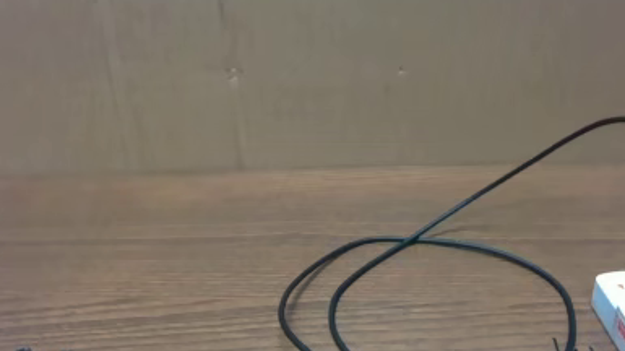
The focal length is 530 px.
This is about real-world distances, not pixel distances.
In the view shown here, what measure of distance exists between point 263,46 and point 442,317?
0.357m

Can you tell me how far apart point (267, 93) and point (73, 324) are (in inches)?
12.74

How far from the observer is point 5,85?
2.106ft

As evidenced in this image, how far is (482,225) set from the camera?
0.496m

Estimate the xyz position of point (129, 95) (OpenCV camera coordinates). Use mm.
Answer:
(-218, -95, 631)

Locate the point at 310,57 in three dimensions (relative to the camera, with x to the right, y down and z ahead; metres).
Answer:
(-0.001, -0.131, 0.592)

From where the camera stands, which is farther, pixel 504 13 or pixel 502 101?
pixel 502 101

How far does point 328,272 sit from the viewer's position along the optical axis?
0.444m

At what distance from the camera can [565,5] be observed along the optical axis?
54.2cm

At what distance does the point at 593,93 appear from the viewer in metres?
0.577

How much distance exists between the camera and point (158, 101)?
24.84 inches

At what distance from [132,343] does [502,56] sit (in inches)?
18.13

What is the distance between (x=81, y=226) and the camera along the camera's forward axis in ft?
1.813

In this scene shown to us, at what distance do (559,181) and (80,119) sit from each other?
1.852ft

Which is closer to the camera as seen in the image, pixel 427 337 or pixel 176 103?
pixel 427 337

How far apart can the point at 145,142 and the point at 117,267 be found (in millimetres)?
220

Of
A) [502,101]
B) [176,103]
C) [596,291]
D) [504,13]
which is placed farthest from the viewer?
[176,103]

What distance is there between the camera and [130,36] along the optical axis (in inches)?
23.69

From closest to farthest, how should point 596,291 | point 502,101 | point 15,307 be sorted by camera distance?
1. point 596,291
2. point 15,307
3. point 502,101

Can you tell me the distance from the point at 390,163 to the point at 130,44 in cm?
33.0

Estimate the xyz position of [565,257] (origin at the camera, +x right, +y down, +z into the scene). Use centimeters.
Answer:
(21.3, 6.9, 43.6)

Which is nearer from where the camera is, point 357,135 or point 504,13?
point 504,13

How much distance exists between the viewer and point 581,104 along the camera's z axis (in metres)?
0.583
